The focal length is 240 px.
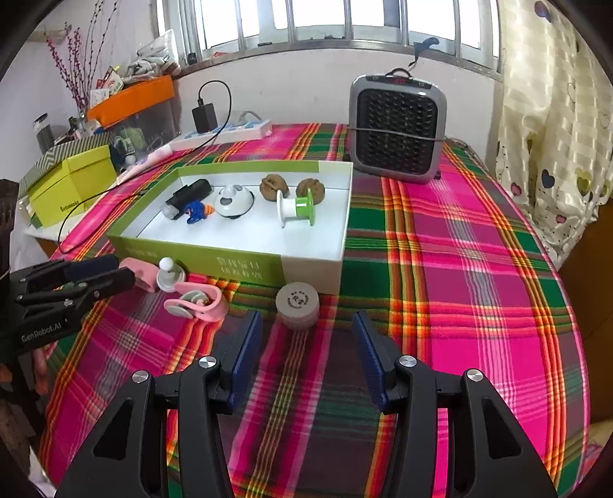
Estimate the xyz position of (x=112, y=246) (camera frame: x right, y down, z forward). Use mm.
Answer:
(-248, -14, 228)

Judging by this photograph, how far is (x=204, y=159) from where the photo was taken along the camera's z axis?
0.380m

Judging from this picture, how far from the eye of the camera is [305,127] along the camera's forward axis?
1.535 ft

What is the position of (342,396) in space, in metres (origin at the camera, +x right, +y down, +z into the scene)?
(0.021, 0.078, 0.115)

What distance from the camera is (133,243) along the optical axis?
0.581 ft

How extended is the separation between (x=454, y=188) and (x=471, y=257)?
0.138m

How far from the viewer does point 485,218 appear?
214mm

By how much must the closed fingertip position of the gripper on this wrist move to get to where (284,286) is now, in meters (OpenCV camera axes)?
(-0.014, -0.018, 0.019)

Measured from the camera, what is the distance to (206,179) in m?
0.265

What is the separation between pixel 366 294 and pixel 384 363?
0.290ft

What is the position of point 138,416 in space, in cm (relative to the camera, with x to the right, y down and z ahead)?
(-5.0, 4.7, 4.4)

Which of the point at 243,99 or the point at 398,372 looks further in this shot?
the point at 243,99

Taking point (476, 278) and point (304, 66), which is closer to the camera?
point (476, 278)

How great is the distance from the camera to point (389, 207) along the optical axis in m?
0.232

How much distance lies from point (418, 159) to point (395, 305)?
179 millimetres

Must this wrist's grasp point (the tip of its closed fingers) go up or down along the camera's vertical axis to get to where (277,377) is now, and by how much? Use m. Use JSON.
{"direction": "down", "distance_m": 0.034}

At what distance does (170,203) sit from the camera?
0.236m

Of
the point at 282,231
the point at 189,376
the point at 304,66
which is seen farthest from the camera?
the point at 304,66

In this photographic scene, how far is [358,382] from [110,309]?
22.0 cm

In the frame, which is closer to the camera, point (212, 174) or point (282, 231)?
point (282, 231)

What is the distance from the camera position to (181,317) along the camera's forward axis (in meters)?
0.156

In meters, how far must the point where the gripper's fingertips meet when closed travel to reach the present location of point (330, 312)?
0.030

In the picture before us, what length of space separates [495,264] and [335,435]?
0.638 ft

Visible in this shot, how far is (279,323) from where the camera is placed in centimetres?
15.0

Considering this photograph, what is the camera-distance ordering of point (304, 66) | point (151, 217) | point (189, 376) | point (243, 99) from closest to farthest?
point (189, 376) → point (151, 217) → point (304, 66) → point (243, 99)

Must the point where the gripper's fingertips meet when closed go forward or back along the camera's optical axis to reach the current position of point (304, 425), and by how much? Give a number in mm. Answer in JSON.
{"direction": "back", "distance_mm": 25}

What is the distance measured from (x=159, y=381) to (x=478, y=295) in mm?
209
